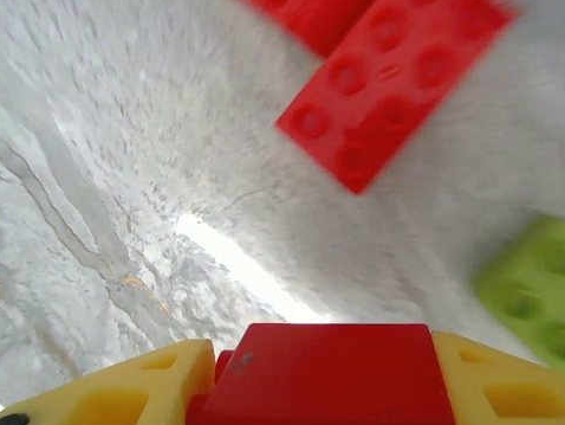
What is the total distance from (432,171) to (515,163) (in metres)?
0.025

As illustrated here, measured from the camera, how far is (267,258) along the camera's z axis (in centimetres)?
15.5

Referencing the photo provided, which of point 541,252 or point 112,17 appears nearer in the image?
point 541,252

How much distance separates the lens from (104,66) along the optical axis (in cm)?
15.9

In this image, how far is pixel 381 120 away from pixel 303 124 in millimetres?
22

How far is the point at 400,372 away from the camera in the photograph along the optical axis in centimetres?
7.2

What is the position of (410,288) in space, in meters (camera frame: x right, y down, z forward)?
(0.041, 0.024, 0.145)

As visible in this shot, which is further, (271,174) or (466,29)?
(271,174)

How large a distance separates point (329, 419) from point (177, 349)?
0.120ft

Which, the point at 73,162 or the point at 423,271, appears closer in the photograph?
the point at 423,271

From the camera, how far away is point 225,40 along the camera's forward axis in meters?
0.148

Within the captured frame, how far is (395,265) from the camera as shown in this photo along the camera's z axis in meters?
0.145

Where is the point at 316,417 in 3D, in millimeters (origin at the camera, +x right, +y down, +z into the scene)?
(5, 27, 62)

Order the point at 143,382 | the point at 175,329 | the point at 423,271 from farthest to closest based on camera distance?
the point at 175,329
the point at 423,271
the point at 143,382

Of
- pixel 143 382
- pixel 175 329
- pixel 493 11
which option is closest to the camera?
pixel 143 382

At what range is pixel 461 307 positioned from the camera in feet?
0.466

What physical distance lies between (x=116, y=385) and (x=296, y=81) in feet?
0.336

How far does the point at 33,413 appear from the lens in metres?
0.069

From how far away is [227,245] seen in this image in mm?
157

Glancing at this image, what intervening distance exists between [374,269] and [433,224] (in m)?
0.023

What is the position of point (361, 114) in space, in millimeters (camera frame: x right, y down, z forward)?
(22, -27, 124)

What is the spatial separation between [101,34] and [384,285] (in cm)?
12.7

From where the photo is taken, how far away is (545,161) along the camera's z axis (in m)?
0.131
